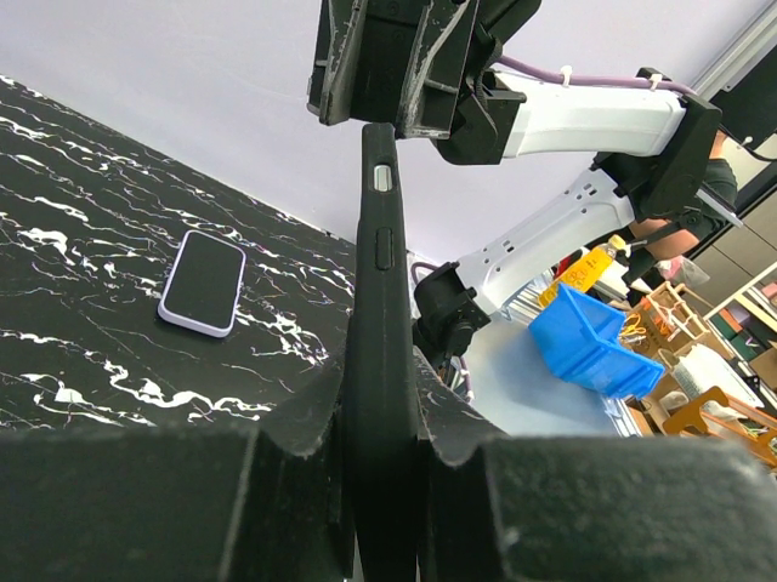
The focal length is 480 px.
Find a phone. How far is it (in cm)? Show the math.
Position in the image: (200, 291)
Opposite edges: (172, 272), (238, 294)
Apparent size = √((238 - 172)² + (294 - 272)²) = 70 px
True size ≈ 7.5 cm
Depth = focal length × true size / apparent size = 480 × 7.5 / 70 = 51.4 cm
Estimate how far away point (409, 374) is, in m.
0.086
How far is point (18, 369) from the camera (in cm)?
36.5
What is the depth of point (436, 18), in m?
0.218
